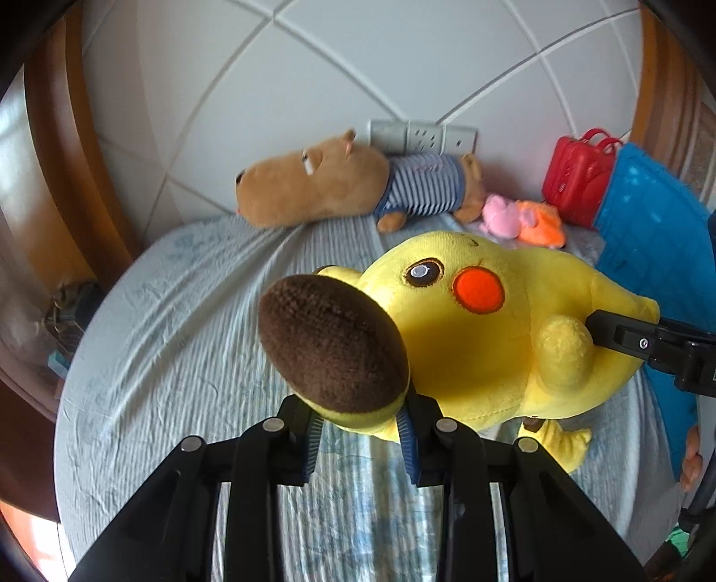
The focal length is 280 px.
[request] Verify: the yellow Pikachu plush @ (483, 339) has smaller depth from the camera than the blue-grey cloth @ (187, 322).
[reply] yes
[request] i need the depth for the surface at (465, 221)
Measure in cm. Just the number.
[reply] 53.1
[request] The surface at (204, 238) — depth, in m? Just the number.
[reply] 0.512
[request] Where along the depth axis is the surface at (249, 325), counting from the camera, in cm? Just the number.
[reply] 36.8
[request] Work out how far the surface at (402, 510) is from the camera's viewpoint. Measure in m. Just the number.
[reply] 0.213
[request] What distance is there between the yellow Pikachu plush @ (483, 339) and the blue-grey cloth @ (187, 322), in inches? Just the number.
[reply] 15.6
